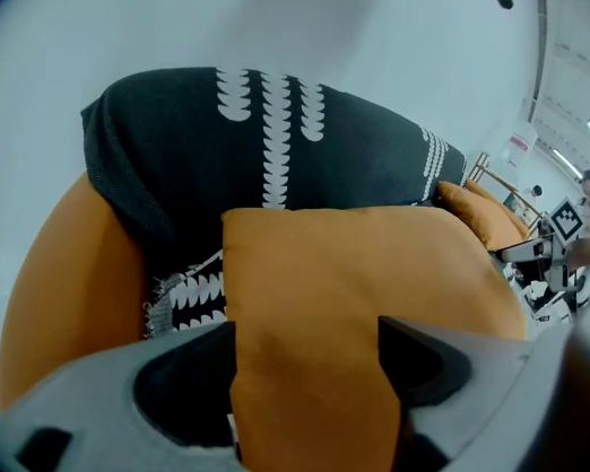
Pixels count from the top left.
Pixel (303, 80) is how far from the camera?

approximately 234 mm

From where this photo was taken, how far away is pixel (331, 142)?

approximately 297 mm

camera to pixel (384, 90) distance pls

approximately 330 mm

